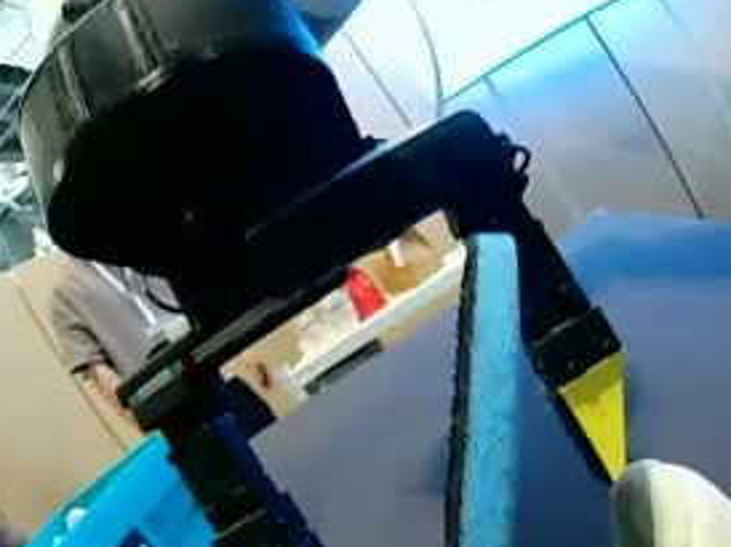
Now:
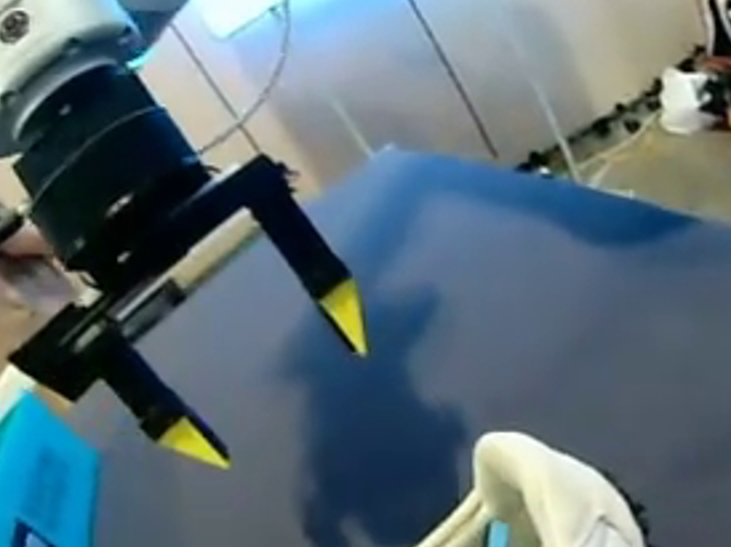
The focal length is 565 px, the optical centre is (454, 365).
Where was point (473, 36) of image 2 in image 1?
[688, 116]
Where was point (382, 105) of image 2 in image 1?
[600, 185]
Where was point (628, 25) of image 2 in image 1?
out of view
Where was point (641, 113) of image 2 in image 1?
out of view
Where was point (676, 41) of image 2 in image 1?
out of view
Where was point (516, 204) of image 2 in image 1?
[726, 254]
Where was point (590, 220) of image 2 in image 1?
out of view
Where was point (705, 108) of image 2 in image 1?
out of view
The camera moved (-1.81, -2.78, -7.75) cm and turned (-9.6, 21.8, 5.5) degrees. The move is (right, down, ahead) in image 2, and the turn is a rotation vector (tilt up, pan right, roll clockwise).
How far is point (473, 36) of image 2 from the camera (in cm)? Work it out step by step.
Match in image 1: (688, 116)
Lens distortion: too large to triangulate
Depth ≈ 199.1 cm
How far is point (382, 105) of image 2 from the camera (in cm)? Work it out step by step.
Match in image 1: (600, 185)
Lens distortion: too large to triangulate
Depth ≈ 203.1 cm
